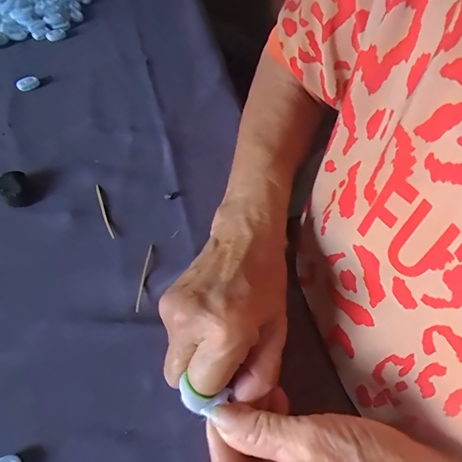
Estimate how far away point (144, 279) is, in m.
0.284
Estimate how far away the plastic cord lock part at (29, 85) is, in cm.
41.1
